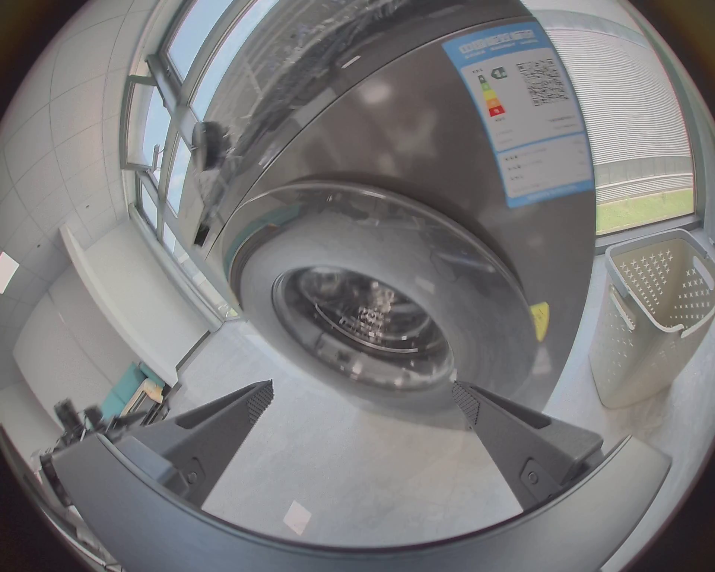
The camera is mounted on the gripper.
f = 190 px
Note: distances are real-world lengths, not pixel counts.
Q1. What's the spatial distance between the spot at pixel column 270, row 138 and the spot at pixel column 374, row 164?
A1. Around 9 cm, point to point.

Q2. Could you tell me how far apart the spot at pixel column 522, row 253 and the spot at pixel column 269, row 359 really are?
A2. Best guess: 156 cm.

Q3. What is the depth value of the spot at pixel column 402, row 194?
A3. It's roughly 13 cm from the lens.

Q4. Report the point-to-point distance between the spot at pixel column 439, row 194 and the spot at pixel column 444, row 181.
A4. 1 cm or so.

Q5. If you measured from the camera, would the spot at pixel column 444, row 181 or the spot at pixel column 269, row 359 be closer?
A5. It's the spot at pixel column 444, row 181.

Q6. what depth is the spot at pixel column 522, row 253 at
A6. Somewhere near 12 cm.

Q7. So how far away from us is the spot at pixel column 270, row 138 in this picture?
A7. Estimated at 13 cm.

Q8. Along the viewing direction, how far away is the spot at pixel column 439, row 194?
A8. Close to 12 cm.

